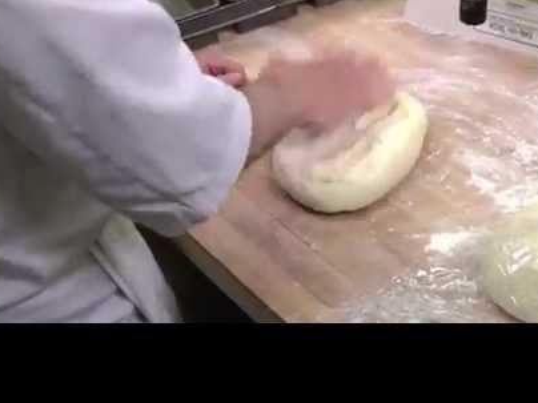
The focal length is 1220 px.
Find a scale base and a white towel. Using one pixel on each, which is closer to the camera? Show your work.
Scale base: at (530, 25), depth ~ 190.2 cm
White towel: at (136, 270), depth ~ 162.3 cm
Comparison: 162.3 < 190.2
Answer: white towel
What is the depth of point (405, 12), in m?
2.016
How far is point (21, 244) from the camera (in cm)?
152.5
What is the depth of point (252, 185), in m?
1.738
